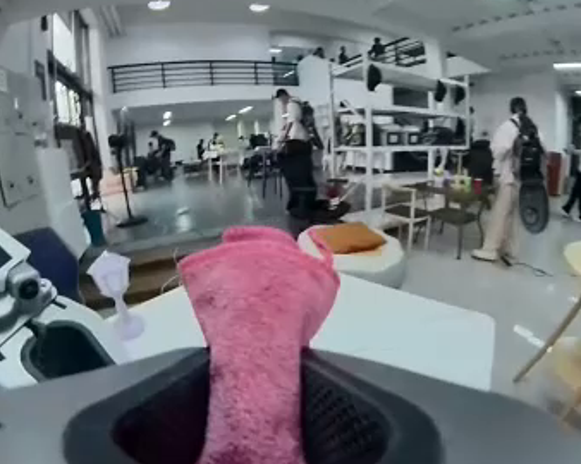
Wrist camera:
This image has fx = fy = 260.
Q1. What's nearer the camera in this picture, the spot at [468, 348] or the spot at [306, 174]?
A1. the spot at [468, 348]

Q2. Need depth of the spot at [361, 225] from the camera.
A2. around 2.43 metres

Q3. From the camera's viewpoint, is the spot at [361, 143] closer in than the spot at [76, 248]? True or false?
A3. false

